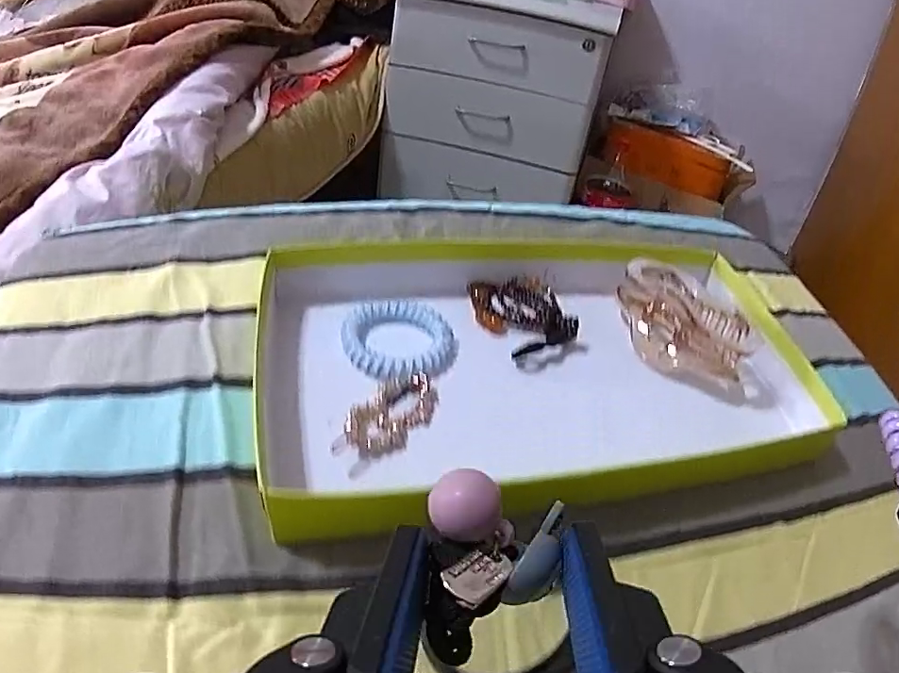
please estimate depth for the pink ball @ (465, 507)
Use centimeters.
11.0 cm

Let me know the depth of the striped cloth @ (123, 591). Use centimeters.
17.0 cm

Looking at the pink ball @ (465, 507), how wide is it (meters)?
0.014 m

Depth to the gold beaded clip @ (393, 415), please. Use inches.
9.8 in

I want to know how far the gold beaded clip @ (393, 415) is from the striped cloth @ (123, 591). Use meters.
0.135 m

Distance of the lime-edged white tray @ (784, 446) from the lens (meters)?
0.247 m

